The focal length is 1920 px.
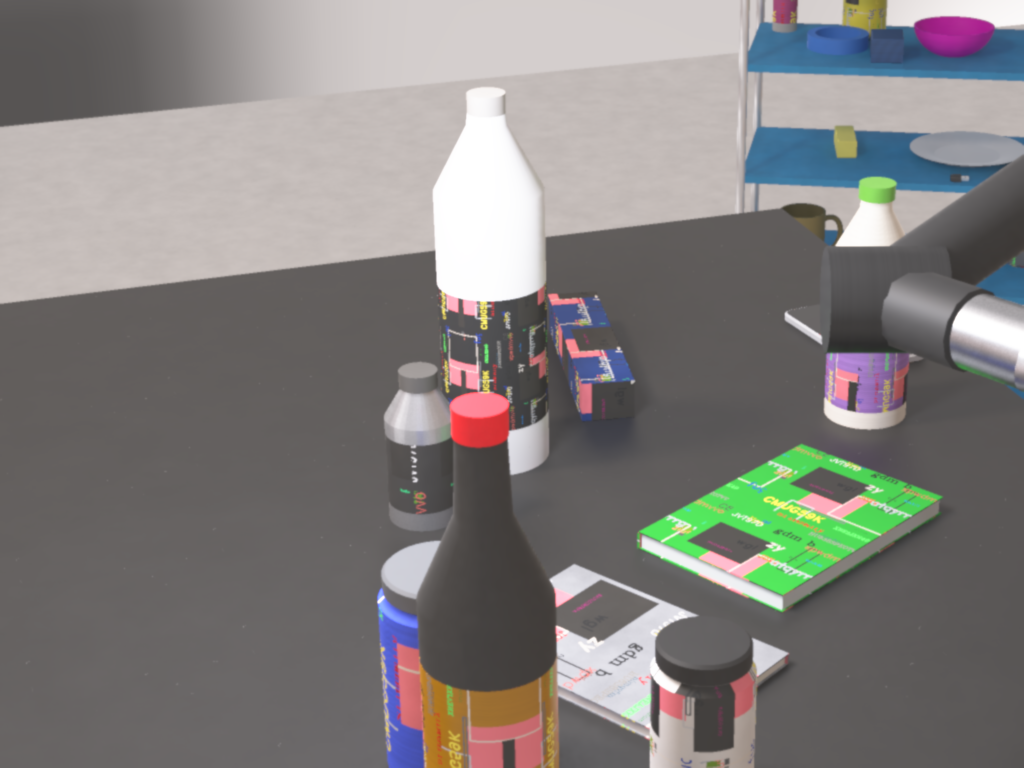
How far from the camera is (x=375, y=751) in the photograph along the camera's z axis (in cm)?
123.0

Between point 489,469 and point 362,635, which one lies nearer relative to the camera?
point 489,469

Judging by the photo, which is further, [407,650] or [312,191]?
[312,191]

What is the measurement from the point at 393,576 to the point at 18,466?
1.899 feet

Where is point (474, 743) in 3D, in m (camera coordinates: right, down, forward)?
(-0.020, 0.194, 1.037)

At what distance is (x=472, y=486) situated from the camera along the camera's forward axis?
1.00m

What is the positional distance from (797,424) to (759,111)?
187.6 centimetres

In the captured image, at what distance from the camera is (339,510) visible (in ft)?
5.01

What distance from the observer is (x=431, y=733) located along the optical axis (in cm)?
105.4

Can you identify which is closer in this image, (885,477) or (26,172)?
(885,477)

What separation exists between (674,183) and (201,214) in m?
1.22

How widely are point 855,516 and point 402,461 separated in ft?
1.15

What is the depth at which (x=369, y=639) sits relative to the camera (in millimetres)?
1352

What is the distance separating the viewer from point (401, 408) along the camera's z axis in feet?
4.80

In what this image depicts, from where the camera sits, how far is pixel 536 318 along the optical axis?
1.54 m

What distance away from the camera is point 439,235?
151.5 cm

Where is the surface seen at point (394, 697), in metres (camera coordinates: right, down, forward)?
(-0.071, 0.191, 1.167)
